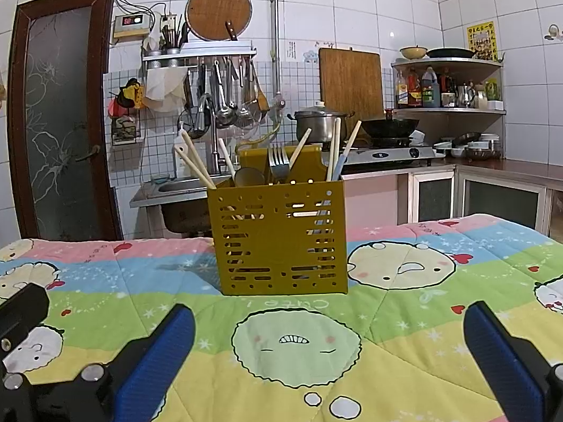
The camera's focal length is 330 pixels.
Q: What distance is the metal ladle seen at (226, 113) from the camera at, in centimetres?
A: 151.2
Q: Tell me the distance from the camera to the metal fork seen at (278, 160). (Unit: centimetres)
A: 40.4
